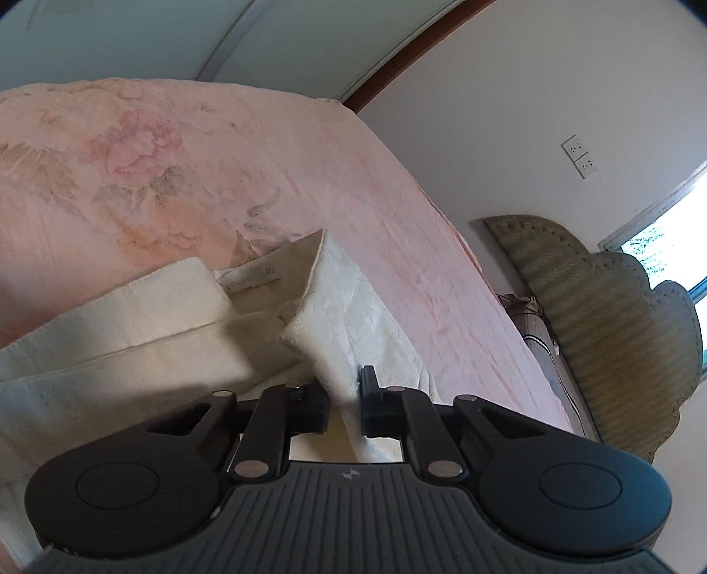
<question>what is distance of pixel column 88, row 188 to the camera
Report lengths in meters. Tell me briefly.</question>
<answer>It's 0.131 metres away.</answer>
<question>what is distance of the padded green headboard @ column 618, row 318 to the camera
Report lengths in meters. Tell me briefly.</question>
<answer>It's 1.164 metres away.</answer>
<question>what is distance of the pink floral bedspread @ column 265, row 168 to the camera
Report lengths in meters. Tell me briefly.</question>
<answer>It's 0.263 metres away.</answer>
<question>what is distance of pixel column 119, row 378 to the camera
Report lengths in meters. Tell me briefly.</question>
<answer>It's 0.094 metres away.</answer>
<question>what is distance of pixel column 80, row 280 to the camera
Report lengths in meters. Tell me briefly.</question>
<answer>It's 0.115 metres away.</answer>
<question>what is distance of pixel column 445, row 94 to the camera
Report lengths in meters. Tell me briefly.</question>
<answer>It's 1.205 metres away.</answer>
<question>Which object has the greater depth, pixel column 575, row 498 or pixel column 538, row 163? Tell me briefly.</question>
<answer>I think pixel column 538, row 163.</answer>
<question>Distance of pixel column 381, row 420 from the lens (meters)? Tell me briefly.</question>
<answer>About 0.098 metres.</answer>
